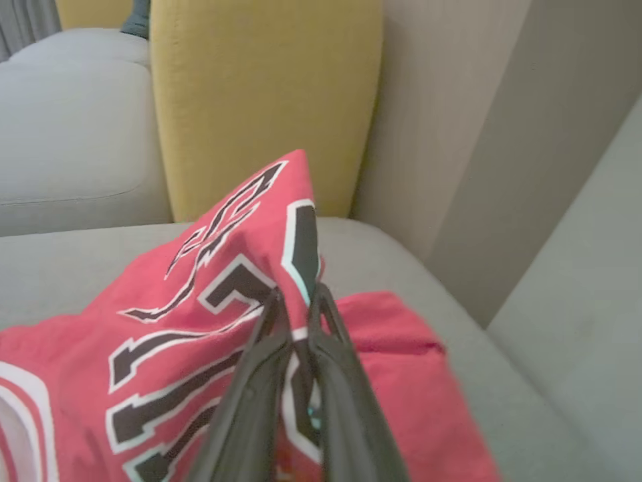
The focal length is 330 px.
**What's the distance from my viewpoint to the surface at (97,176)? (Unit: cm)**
~50.1 centimetres

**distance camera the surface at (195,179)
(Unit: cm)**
~47.6 centimetres

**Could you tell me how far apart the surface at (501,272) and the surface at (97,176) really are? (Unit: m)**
~0.593 metres

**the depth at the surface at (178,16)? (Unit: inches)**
~14.9 inches

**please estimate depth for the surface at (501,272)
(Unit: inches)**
~16.2 inches

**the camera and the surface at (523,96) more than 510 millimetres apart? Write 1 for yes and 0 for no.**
0

